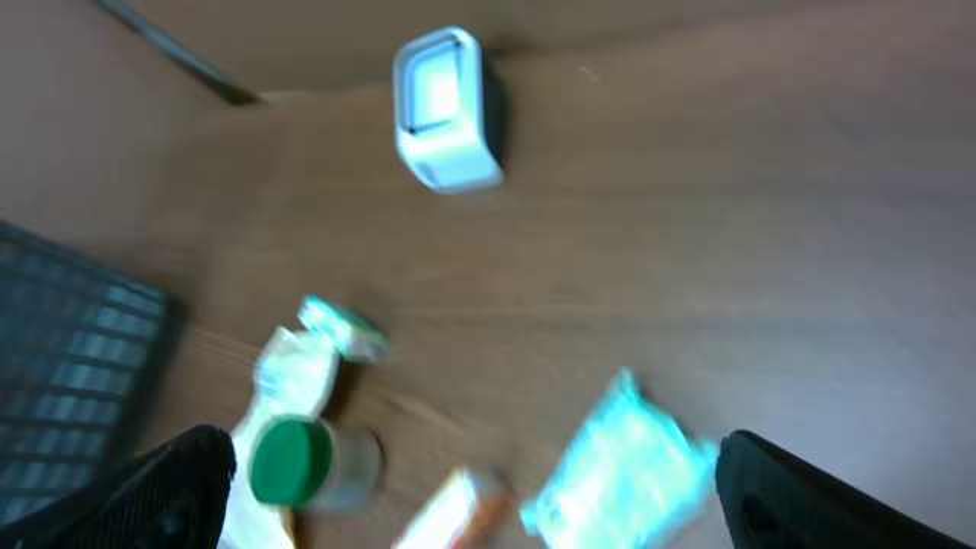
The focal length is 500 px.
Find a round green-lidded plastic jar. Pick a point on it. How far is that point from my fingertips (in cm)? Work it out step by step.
Where the fingertips would meet: at (482, 454), depth ≈ 9.5 cm
Round green-lidded plastic jar: at (316, 462), depth ≈ 36.0 cm
Forward = object depth − fingertip depth = 36.0 − 9.5 = 26.5 cm
Right of the fingertips ≈ -12.2 cm
Down from the fingertips ≈ 10.4 cm
Straight-line distance = √(forward² + right² + down²) = √(26.5² + (-12.2)² + 10.4²) = 31.0 cm
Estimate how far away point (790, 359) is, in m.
0.296
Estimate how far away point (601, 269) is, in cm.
38.4
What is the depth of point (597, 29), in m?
0.470
